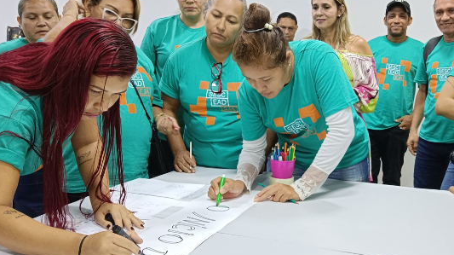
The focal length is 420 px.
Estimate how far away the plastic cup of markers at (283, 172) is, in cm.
149.0
